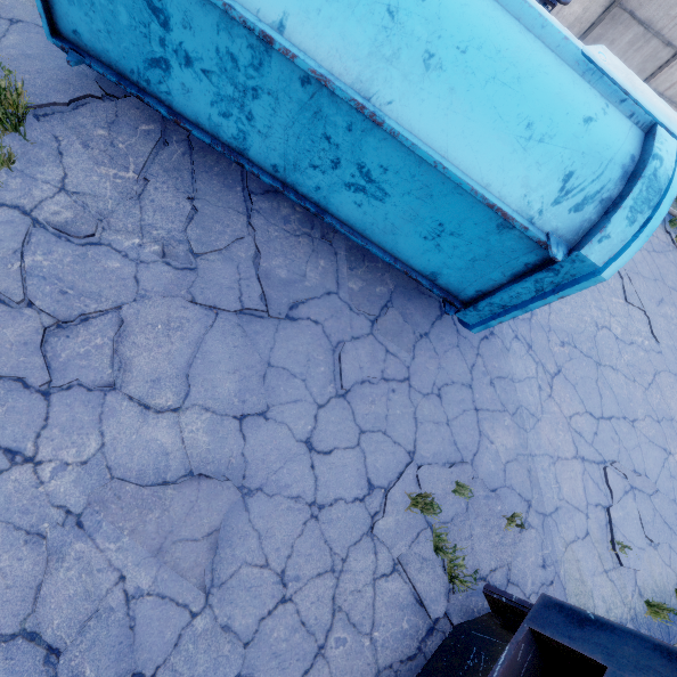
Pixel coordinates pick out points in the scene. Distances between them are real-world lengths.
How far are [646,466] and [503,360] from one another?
10.3ft

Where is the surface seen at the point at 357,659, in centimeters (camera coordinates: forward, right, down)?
(328, 16, 287)

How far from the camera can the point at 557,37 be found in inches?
119

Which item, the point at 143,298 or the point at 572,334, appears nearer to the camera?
the point at 143,298

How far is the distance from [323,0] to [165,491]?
3.97 meters

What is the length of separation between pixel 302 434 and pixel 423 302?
2623 millimetres

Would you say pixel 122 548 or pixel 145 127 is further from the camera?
pixel 145 127

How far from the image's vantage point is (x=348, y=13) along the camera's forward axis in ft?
8.76

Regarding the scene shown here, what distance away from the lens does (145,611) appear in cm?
277

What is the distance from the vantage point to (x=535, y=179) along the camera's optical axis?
312 centimetres

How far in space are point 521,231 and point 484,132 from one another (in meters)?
0.94

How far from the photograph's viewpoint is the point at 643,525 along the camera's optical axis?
5475 mm

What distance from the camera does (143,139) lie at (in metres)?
4.13

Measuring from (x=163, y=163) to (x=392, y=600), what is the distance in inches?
209

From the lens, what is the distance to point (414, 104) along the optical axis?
291 cm

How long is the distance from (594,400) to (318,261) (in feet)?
16.7

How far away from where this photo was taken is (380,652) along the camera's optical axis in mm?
3380

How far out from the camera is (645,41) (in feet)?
32.5

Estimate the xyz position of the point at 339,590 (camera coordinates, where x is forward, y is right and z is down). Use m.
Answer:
(3.41, 0.00, 2.36)

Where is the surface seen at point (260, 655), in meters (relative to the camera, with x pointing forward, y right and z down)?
(2.98, -0.64, 2.60)

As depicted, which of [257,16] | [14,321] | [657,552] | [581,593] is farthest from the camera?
[657,552]

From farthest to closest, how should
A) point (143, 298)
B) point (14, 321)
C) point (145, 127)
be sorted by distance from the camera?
point (145, 127) > point (143, 298) > point (14, 321)

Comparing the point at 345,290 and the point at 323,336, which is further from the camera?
the point at 345,290
